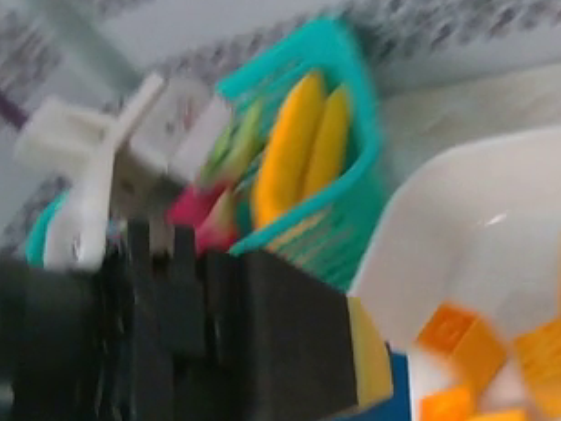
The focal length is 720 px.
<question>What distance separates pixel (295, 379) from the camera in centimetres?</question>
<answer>19.5 centimeters</answer>
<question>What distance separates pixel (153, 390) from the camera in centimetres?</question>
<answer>16.9 centimeters</answer>
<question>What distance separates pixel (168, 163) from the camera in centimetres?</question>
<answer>22.8 centimeters</answer>
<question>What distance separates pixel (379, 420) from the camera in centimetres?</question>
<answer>23.7 centimeters</answer>
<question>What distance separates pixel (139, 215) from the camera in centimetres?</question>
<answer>24.0 centimeters</answer>
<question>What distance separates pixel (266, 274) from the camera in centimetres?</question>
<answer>20.6 centimeters</answer>
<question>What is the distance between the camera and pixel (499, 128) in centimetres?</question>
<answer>55.5 centimeters</answer>
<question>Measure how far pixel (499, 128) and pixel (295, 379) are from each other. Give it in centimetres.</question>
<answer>41.3 centimeters</answer>
